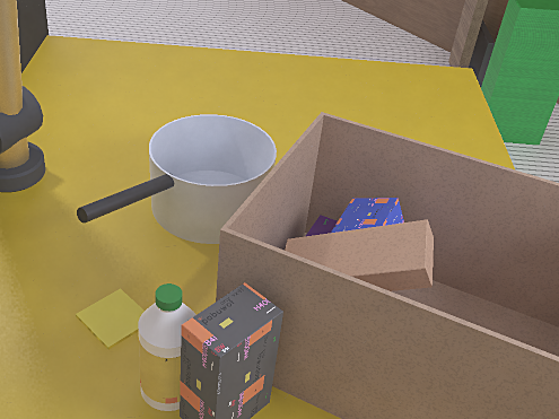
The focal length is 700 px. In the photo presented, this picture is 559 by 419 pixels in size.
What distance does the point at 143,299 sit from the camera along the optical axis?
97.2 centimetres

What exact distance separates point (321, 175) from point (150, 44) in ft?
2.435

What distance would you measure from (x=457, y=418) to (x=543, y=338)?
28.5 centimetres

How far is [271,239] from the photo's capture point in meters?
0.955

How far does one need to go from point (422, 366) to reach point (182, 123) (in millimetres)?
588

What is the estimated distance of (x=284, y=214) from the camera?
0.968 metres

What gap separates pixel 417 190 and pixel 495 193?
101 mm

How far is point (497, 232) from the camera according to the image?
0.975 metres

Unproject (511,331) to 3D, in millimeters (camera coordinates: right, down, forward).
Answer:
(315, 167, 1001)

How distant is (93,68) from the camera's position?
1.487 meters

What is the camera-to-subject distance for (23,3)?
4.625 feet

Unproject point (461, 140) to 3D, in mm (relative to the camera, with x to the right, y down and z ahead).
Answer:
(348, -133, 1389)

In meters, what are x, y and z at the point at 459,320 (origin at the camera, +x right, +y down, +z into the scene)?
(0.173, 0.108, 0.703)

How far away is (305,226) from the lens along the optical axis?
3.640ft

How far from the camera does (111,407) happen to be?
0.830m

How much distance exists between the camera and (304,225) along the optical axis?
3.609ft
